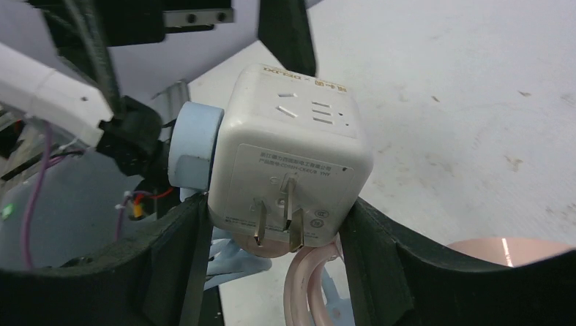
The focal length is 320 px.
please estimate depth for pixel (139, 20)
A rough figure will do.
7 in
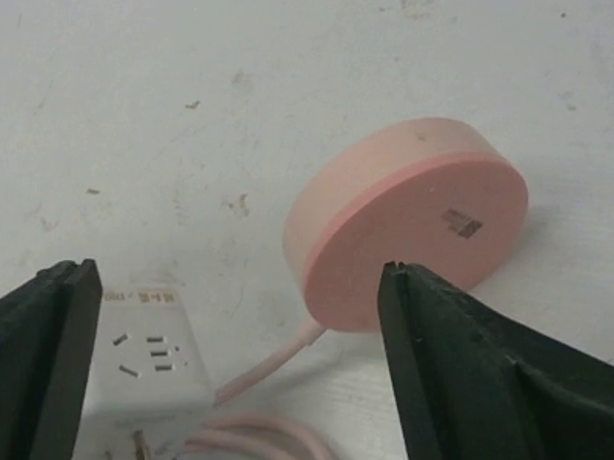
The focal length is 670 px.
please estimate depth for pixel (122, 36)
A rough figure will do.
21 in
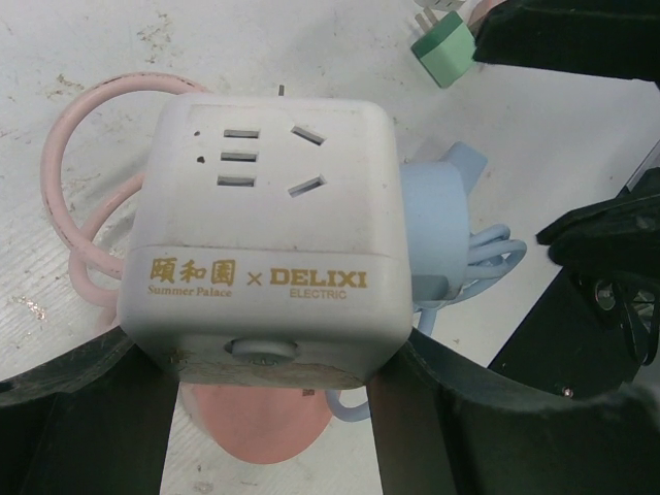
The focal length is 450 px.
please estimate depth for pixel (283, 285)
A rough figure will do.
3 in
